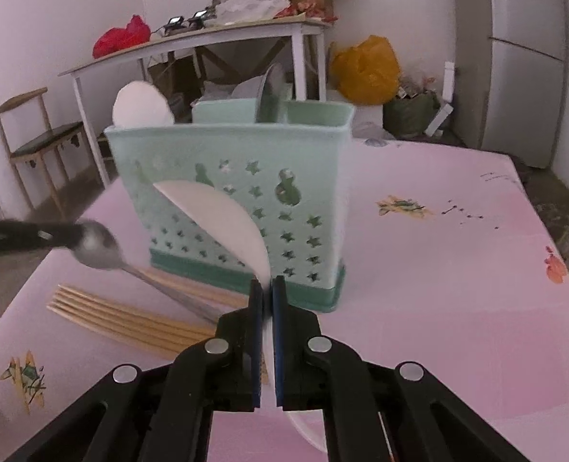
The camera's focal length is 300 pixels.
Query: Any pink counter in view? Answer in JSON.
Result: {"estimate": true}
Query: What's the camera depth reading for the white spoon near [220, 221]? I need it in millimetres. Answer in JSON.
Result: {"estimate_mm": 117}
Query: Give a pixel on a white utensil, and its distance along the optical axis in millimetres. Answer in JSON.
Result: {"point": [141, 105], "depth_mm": 200}
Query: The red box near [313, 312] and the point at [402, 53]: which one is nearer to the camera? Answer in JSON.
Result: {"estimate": null}
